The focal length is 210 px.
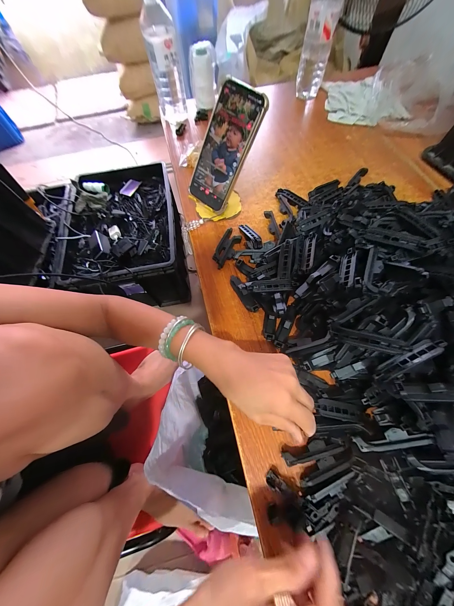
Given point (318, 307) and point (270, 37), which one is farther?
point (270, 37)

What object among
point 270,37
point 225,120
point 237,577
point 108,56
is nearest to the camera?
point 237,577

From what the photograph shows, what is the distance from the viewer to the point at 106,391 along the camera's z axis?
0.816 ft

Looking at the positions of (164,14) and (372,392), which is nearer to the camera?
(372,392)

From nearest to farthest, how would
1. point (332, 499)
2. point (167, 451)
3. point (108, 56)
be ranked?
point (332, 499) < point (167, 451) < point (108, 56)

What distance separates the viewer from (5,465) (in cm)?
15.9

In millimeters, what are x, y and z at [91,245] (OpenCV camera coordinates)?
(-530, -223, 818)

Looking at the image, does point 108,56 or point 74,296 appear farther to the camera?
point 108,56

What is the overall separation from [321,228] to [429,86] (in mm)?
726

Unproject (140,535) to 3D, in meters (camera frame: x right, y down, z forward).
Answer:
(-0.152, 0.408, 0.366)

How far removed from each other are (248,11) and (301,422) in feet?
4.689

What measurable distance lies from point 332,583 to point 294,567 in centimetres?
2.7

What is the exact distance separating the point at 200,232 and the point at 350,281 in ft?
0.889

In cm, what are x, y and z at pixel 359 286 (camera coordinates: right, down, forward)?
(15.5, -2.0, 24.4)

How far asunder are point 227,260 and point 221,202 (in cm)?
10.4

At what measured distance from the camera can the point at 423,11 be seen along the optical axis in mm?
530

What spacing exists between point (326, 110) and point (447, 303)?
2.118 ft

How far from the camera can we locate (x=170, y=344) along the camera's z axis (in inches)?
10.20

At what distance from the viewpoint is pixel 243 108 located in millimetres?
306

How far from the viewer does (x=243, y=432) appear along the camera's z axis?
25.7 centimetres

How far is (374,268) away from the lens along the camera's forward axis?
25.2 centimetres

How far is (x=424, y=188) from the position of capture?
43.3 centimetres

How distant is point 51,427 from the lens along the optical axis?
0.564ft
